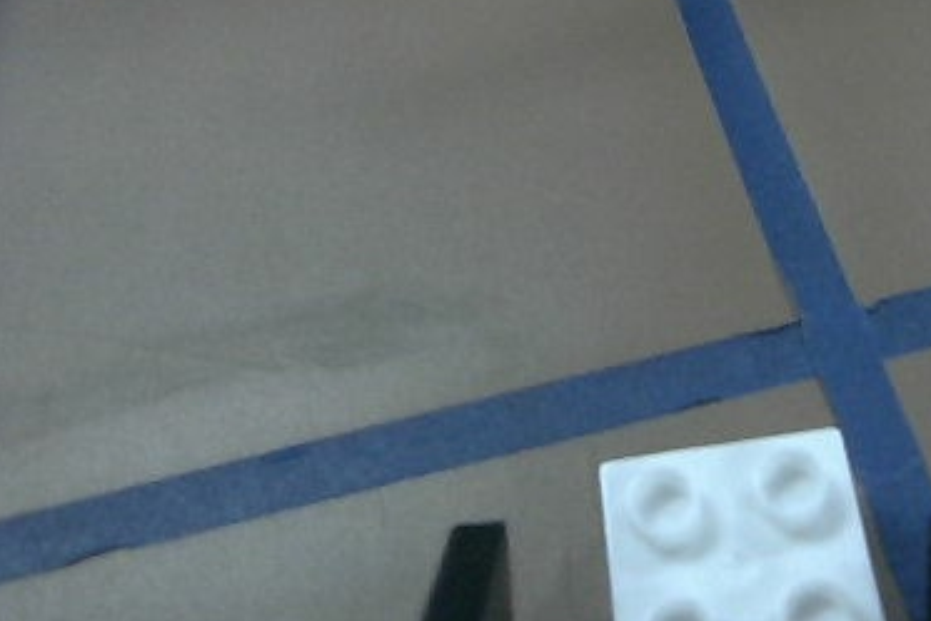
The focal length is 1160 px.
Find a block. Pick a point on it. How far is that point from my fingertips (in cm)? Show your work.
Where the fingertips would meet: pixel (714, 584), depth ≈ 16.0 cm
Block: pixel (750, 614), depth ≈ 13.6 cm
Ahead = object depth − fingertip depth = 13.6 − 16.0 = -2.4 cm
Right of the fingertips ≈ 0.2 cm
Down from the fingertips ≈ -0.5 cm
Distance = √(ahead² + right² + down²) = √((-2.4)² + 0.2² + (-0.5)²) = 2.5 cm
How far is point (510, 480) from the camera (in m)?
0.171
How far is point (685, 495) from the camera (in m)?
0.145
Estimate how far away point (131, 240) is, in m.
0.206
